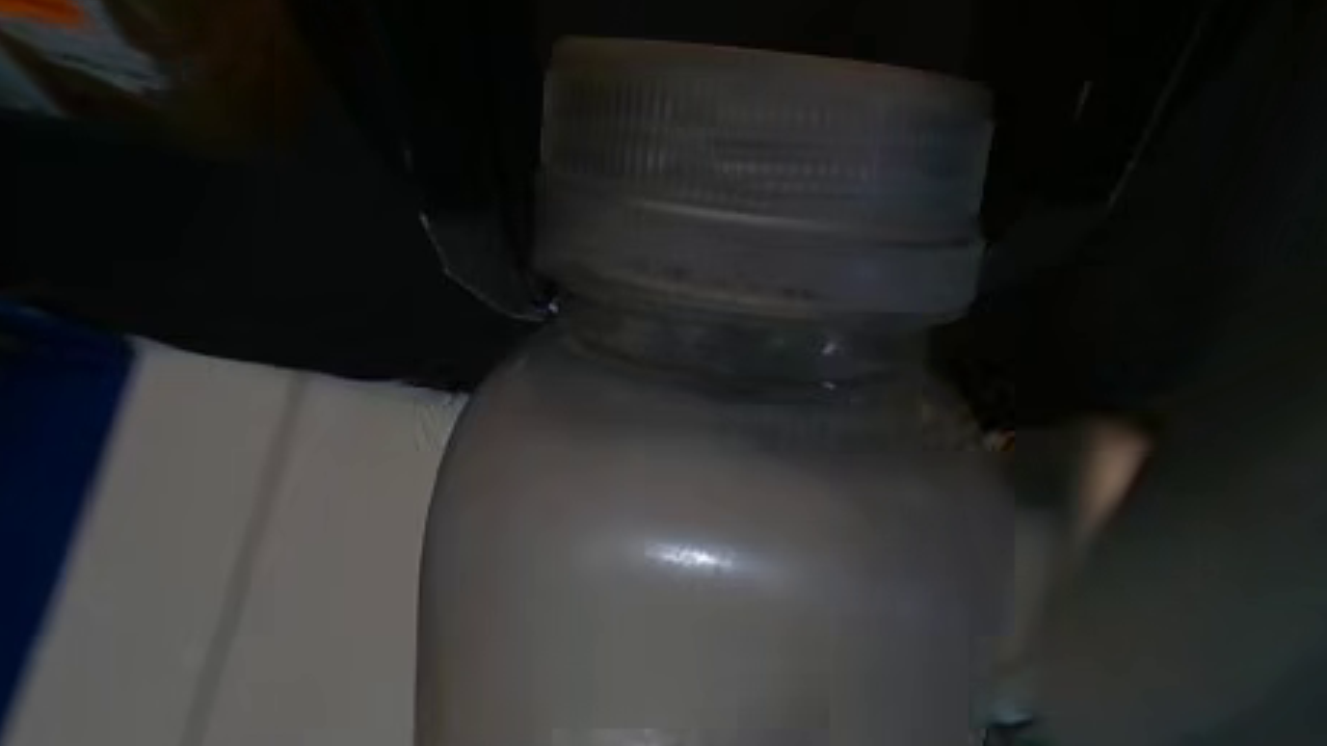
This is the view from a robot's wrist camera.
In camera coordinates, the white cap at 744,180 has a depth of 8.0 centimetres.
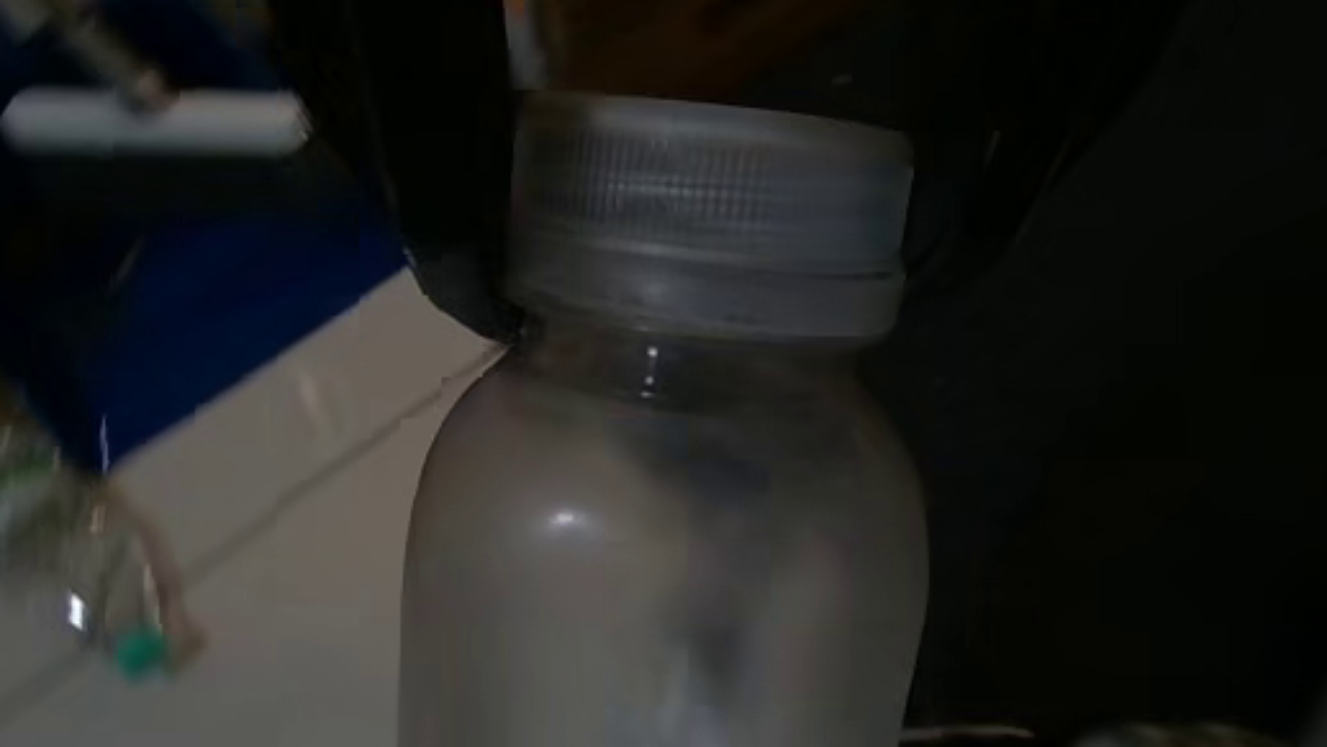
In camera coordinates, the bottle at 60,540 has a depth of 55.7 centimetres.
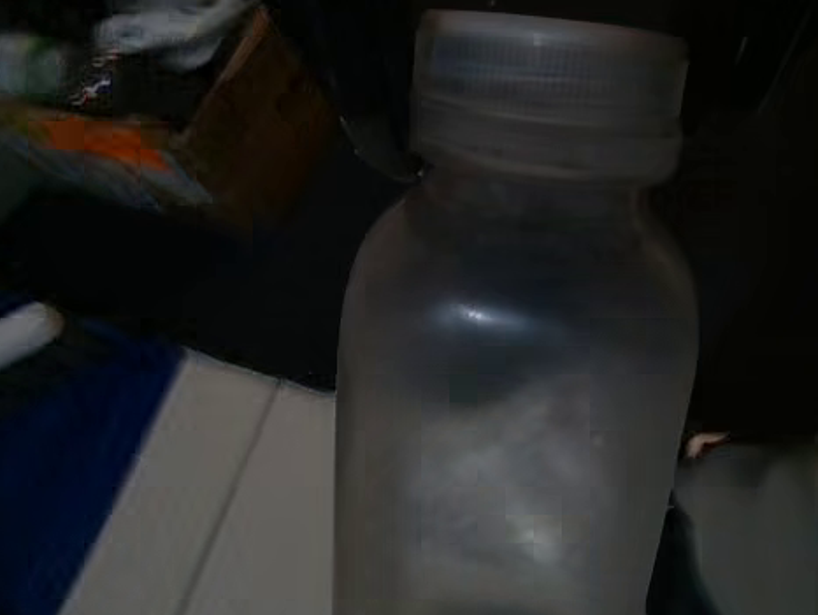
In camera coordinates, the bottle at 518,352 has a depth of 9.1 centimetres.
